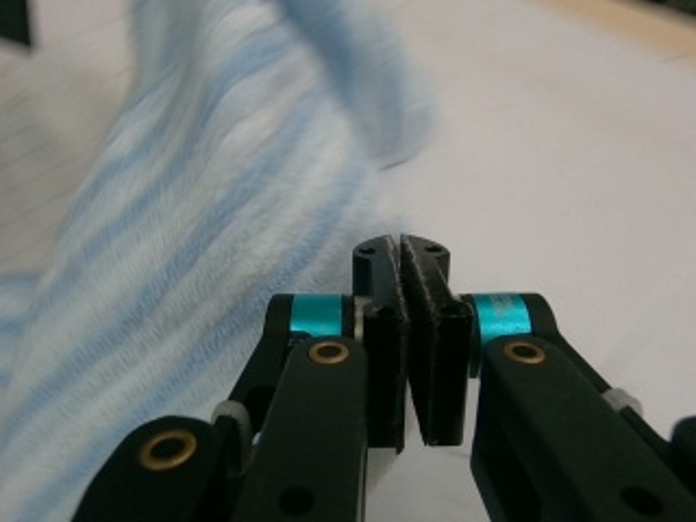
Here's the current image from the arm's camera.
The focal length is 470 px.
Estimate how far from the lens pixel <466, 192> is. (in mm) No need to be exact. Tell me briefly.
Measured from the camera, pixel <466, 192> is 190 mm away.
is pixel <7, 366> behind pixel <592, 118> depth-wise
No
Answer this for the image: pixel <473, 318> closer to the camera than pixel <673, 103>?
Yes
Depth reading at pixel <675, 496>? (in mm) No need to be exact. Use a full sentence.
From the viewpoint of this photo, pixel <675, 496> is 46 mm away.
Please determine how far apart pixel <473, 318> and pixel <466, 192> are. (in mm) No need to be exact. Tell me briefly.
The distance from pixel <473, 318> to pixel <466, 192> is 119 mm.
In this picture, how far from the camera is pixel <514, 283>? (in mm) No need to be exact. Tell me briefly.
The scene depth at pixel <514, 283> is 163 mm.
